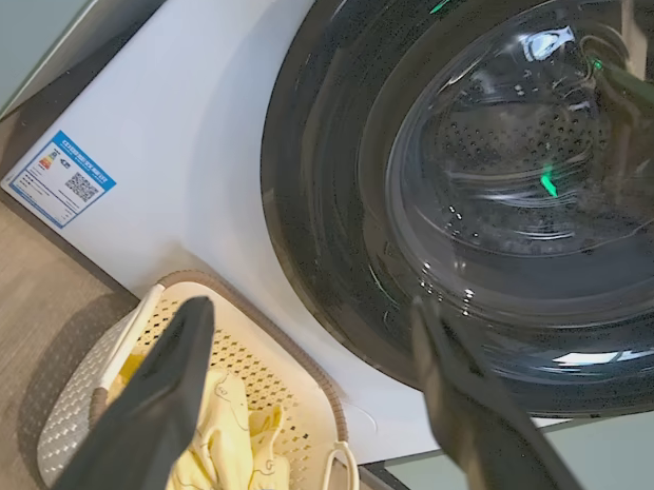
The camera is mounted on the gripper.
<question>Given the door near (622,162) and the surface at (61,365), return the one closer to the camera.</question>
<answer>the door near (622,162)</answer>
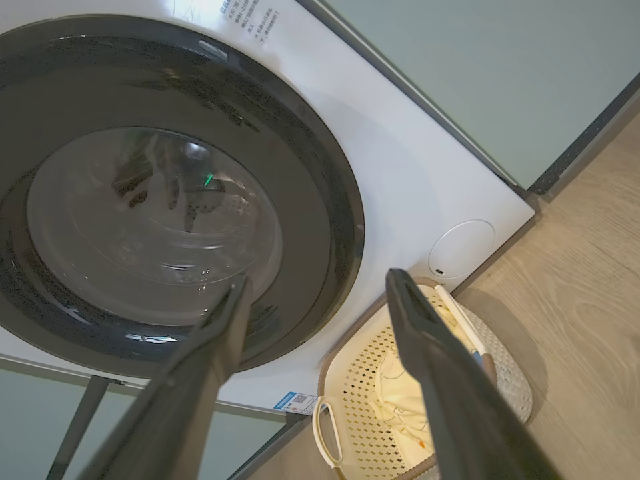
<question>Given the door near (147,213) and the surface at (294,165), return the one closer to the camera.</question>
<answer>the surface at (294,165)</answer>
